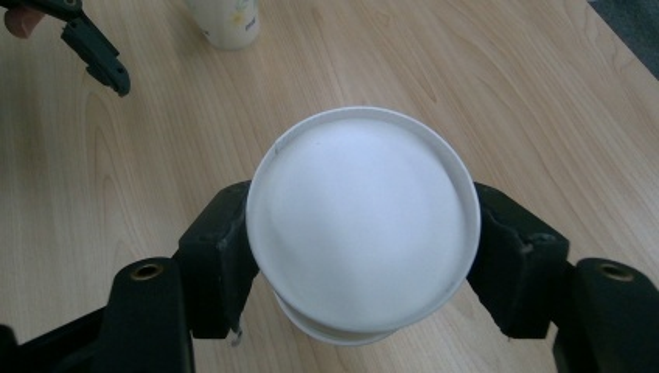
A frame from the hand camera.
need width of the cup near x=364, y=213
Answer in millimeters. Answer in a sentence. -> In reality, the cup near x=364, y=213 is 55mm wide.
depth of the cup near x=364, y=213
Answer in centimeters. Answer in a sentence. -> The distance between the lens and the cup near x=364, y=213 is 8cm.
